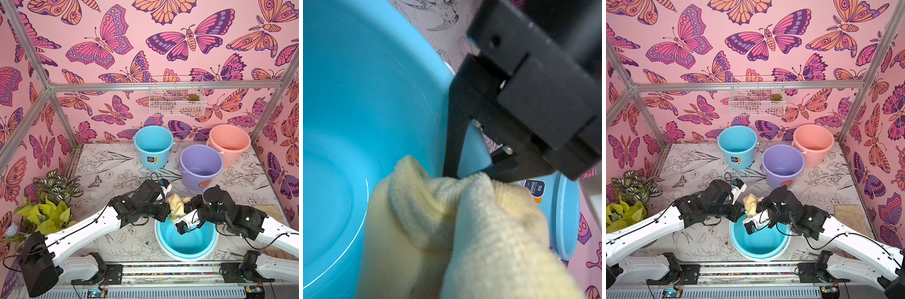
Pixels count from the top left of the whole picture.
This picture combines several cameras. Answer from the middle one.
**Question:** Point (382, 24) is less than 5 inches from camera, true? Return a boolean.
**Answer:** True

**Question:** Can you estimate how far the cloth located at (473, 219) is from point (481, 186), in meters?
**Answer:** Somewhere around 0.015 meters.

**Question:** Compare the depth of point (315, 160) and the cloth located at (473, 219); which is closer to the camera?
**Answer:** That's the cloth located at (473, 219).

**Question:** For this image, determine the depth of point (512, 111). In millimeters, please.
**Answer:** It's roughly 60 millimeters from the lens.

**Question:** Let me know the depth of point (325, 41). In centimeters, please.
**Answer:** About 9.4 centimeters.

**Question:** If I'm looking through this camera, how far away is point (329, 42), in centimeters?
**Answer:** Estimated at 9.5 centimeters.

